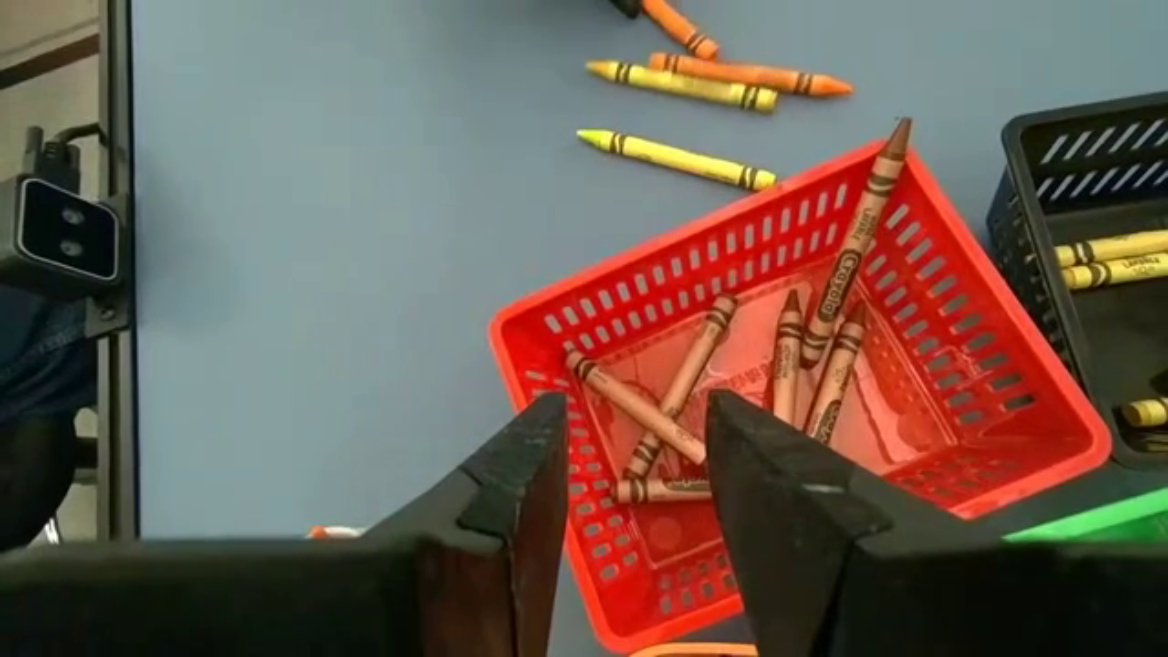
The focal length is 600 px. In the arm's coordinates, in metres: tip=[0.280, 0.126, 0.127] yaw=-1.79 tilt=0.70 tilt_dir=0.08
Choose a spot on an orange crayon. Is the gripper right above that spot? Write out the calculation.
Orange crayon: pixel (800, 83)
Where the gripper would land: (685, 472)
Error right in the image ≈ 0.059 m
Error up in the image ≈ 0.169 m
Image right, in the arm's axes = (cos(yaw), sin(yaw)) = (cos(-1.79), sin(-1.79)) = (-0.217, -0.976)
Image up, in the arm's axes = (-sin(yaw), cos(yaw)) = (0.976, -0.217)
Move = error right · image right + error up · image up = 0.059 · (-0.217, -0.976) + 0.169 · (0.976, -0.217) = (0.152, -0.094) m
Target = tip + move = (0.280, 0.126) + (0.152, -0.094) = (0.432, 0.032) m
Length of the move = √(0.152² + (-0.094)²) = 0.179 m
Lined up (within 0.02 m)? 0.179 ≥ 0.02, so no
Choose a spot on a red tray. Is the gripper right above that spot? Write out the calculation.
Red tray: pixel (971, 422)
Where the gripper would land: (685, 472)
Error right in the image ≈ 0.098 m
Error up in the image ≈ 0.015 m
Image right, in the arm's axes = (cos(yaw), sin(yaw)) = (cos(-1.79), sin(-1.79)) = (-0.217, -0.976)
Image up, in the arm's axes = (-sin(yaw), cos(yaw)) = (0.976, -0.217)
Move = error right · image right + error up · image up = 0.098 · (-0.217, -0.976) + 0.015 · (0.976, -0.217) = (-0.007, -0.099) m
Target = tip + move = (0.280, 0.126) + (-0.007, -0.099) = (0.273, 0.027) m
Length of the move = √((-0.007)² + (-0.099)²) = 0.099 m
Lined up (within 0.02 m)? 0.099 ≥ 0.02, so no
